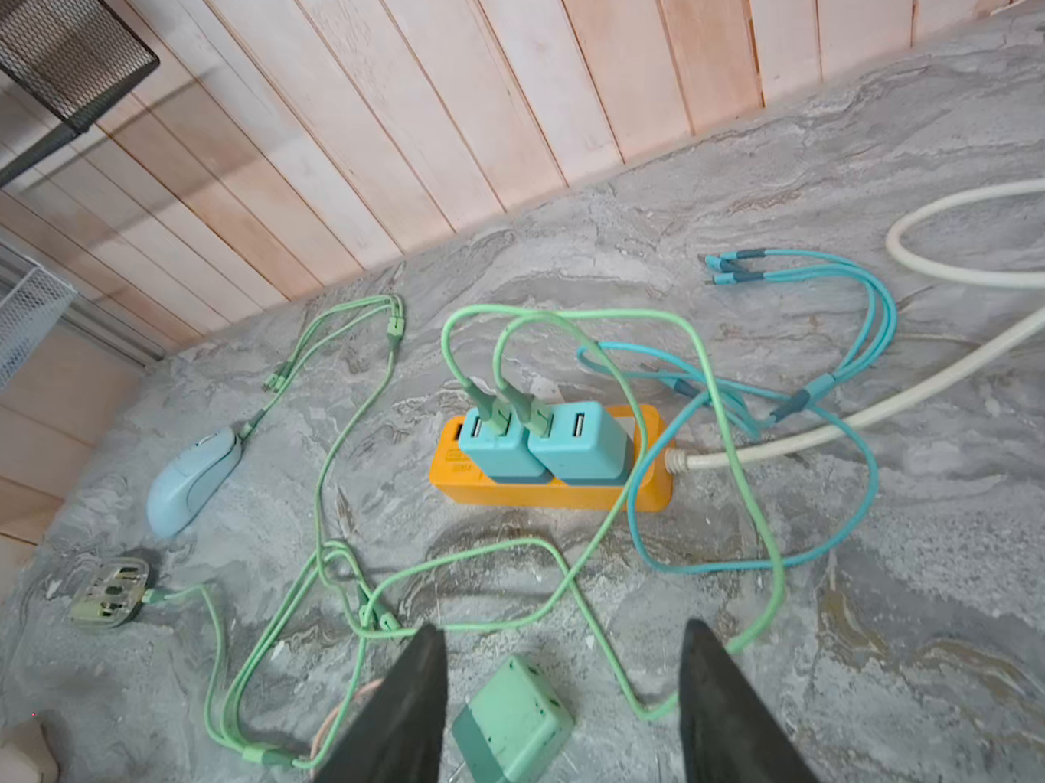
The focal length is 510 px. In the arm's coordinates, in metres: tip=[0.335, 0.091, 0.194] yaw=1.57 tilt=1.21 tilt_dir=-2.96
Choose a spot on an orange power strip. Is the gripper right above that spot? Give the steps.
Orange power strip: pixel (455, 474)
Spot straight below the gripper: (760, 754)
Error right in the picture ≈ -0.157 m
Error up in the picture ≈ 0.143 m
Picture right, in the arm's axes = (cos(yaw), sin(yaw)) = (cos(1.57), sin(1.57)) = (0.001, 1.000)
Picture up, in the arm's axes = (-sin(yaw), cos(yaw)) = (-1.000, 0.001)
Move = error right × picture right + error up × picture up = -0.157 × (0.001, 1.000) + 0.143 × (-1.000, 0.001) = (-0.143, -0.157) m
Target = tip + move = (0.335, 0.091) + (-0.143, -0.157) = (0.192, -0.066) m
Length of the move = √((-0.143)² + (-0.157)²) = 0.212 m
Lined up (within 0.02 m)? 0.212 ≥ 0.02, so no
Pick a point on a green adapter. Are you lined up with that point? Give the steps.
Green adapter: pixel (511, 726)
Spot straight below the gripper: (760, 754)
Error right in the picture ≈ -0.107 m
Error up in the picture ≈ 0.011 m
Picture right, in the arm's axes = (cos(yaw), sin(yaw)) = (cos(1.57), sin(1.57)) = (0.001, 1.000)
Picture up, in the arm's axes = (-sin(yaw), cos(yaw)) = (-1.000, 0.001)
Move = error right × picture right + error up × picture up = -0.107 × (0.001, 1.000) + 0.011 × (-1.000, 0.001) = (-0.011, -0.107) m
Target = tip + move = (0.335, 0.091) + (-0.011, -0.107) = (0.324, -0.016) m
Length of the move = √((-0.011)² + (-0.107)²) = 0.108 m
Lined up (within 0.02 m)? 0.108 ≥ 0.02, so no
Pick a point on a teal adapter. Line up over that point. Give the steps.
Teal adapter: pixel (588, 449)
Spot straight below the gripper: (760, 754)
Error right in the picture ≈ -0.041 m
Error up in the picture ≈ 0.108 m
Picture right, in the arm's axes = (cos(yaw), sin(yaw)) = (cos(1.57), sin(1.57)) = (0.001, 1.000)
Picture up, in the arm's axes = (-sin(yaw), cos(yaw)) = (-1.000, 0.001)
Move = error right × picture right + error up × picture up = -0.041 × (0.001, 1.000) + 0.108 × (-1.000, 0.001) = (-0.108, -0.041) m
Target = tip + move = (0.335, 0.091) + (-0.108, -0.041) = (0.227, 0.050) m
Length of the move = √((-0.108)² + (-0.041)²) = 0.116 m
Lined up already (within 0.02 m)? 0.116 ≥ 0.02, so no
